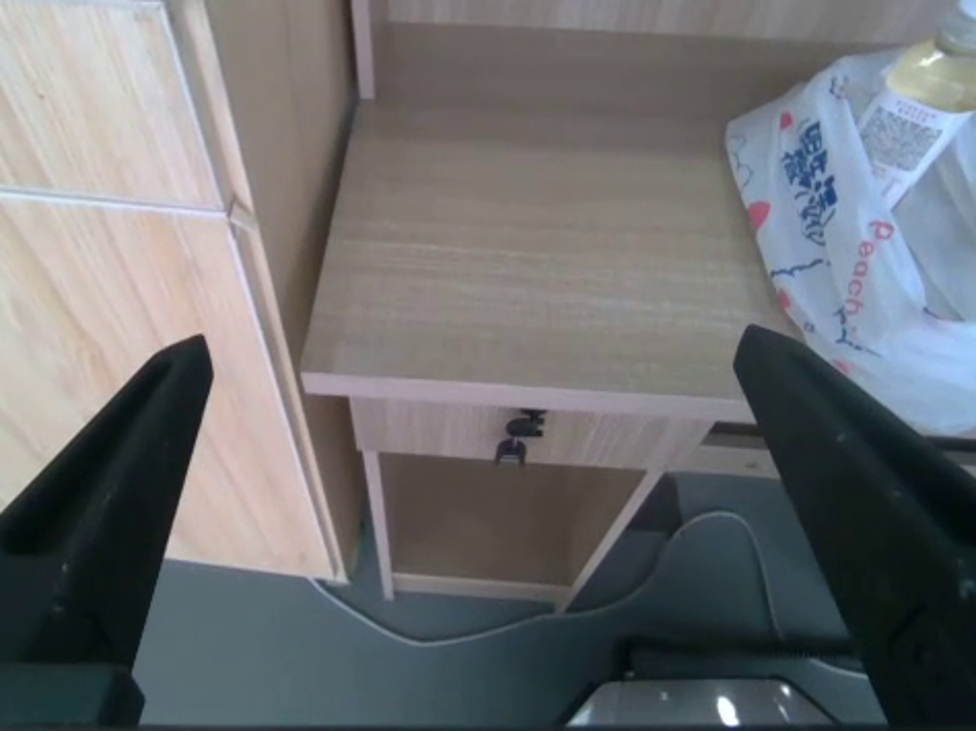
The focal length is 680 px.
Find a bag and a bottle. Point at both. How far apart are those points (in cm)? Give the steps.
Bag: pixel (917, 316), depth ≈ 40.8 cm
Bottle: pixel (946, 71), depth ≈ 46.1 cm
Difference across the image ≈ 18.4 cm
Depth difference = 46.1 − 40.8 = 5.3 cm
Straight-line distance = √(difference across the image² + depth difference²) = √(18.4² + 5.3²) = 19.1 cm
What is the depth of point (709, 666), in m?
1.05
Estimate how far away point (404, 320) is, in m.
0.52
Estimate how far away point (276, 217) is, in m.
0.50
